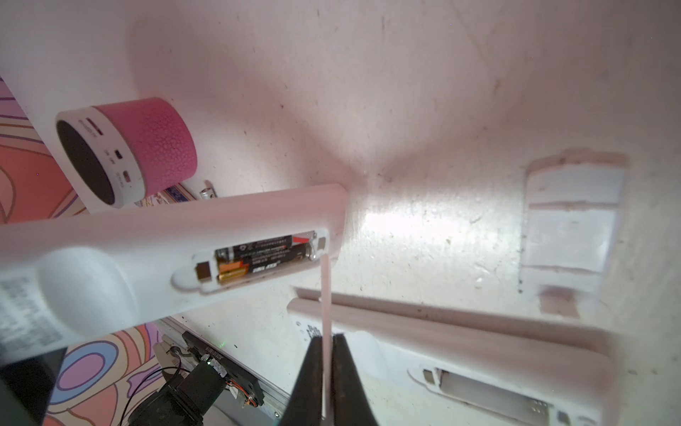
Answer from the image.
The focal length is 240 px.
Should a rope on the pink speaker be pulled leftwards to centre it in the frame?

No

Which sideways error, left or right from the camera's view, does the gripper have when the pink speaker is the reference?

Right

